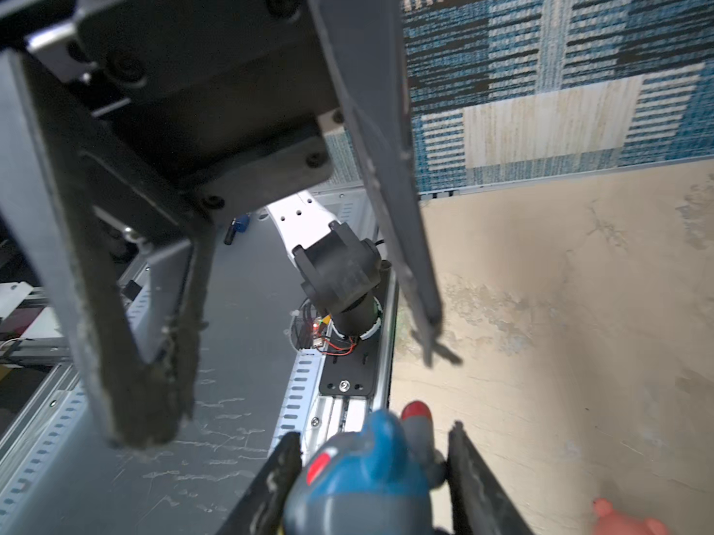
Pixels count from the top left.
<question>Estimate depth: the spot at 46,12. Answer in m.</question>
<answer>Approximately 0.083 m</answer>
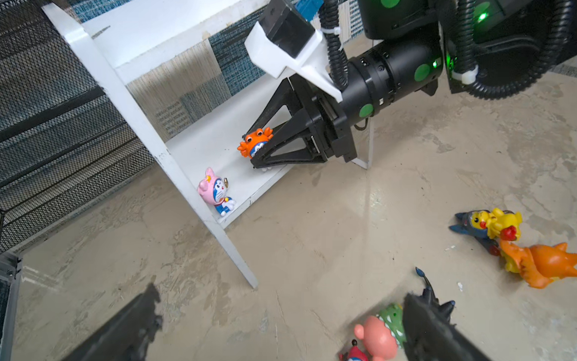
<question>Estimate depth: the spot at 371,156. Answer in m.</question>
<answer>Approximately 0.465 m</answer>
